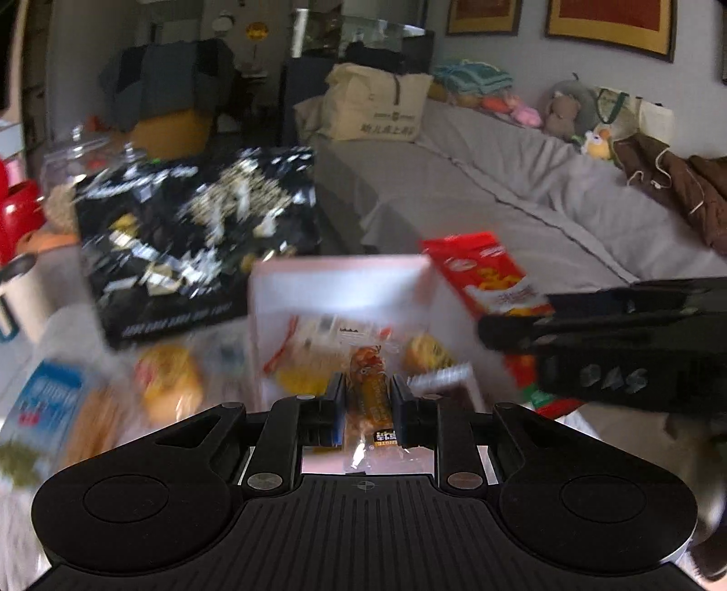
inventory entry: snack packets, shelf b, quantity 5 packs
> How far from the camera would you say the large black snack bag at pixel column 196, row 241 is? Use centimeters. A rough figure will do. Spell it out.
Twenty-seven centimetres
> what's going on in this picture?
a black gripper holds a small snack packet in front of an open box on a table full of snacks, with a grey couch or bed behind.
> Is the open pink box at pixel column 318, row 277 nearer the camera than the small orange-brown snack packet at pixel column 370, row 391, or is it the reverse?
The small orange-brown snack packet
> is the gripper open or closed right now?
mostly closed, on a small packet
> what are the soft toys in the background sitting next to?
a grey couch or bed
> What distance is there between the small orange-brown snack packet at pixel column 370, row 391 and the yellow bun packet at pixel column 171, row 387? Use centimeters. A rough figure will do. Spell it out.
Sixteen centimetres
> What's the straight distance from the open pink box at pixel column 318, row 277 over to the large black snack bag at pixel column 196, row 241? Use centimeters. A rough figure will do. Spell it out.
Twelve centimetres
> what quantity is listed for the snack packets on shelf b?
5 packs
